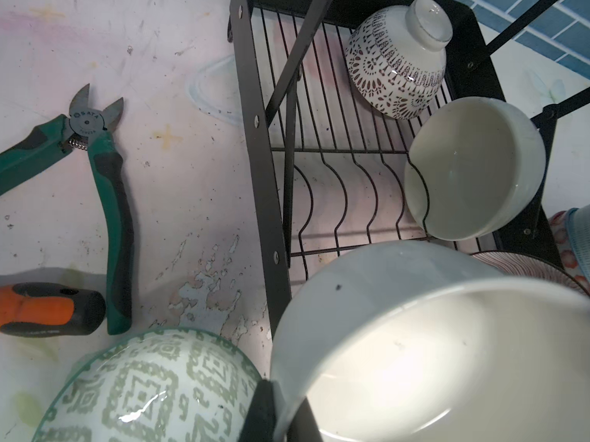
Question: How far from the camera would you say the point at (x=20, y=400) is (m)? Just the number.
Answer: 0.144

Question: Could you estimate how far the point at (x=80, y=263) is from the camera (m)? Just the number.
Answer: 0.176

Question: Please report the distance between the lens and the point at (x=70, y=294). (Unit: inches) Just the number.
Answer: 5.9

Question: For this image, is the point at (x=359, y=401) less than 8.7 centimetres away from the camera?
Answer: No.

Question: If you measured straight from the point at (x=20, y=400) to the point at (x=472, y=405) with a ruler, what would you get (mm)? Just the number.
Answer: 255

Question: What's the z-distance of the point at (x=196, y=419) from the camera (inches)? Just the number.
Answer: 6.8

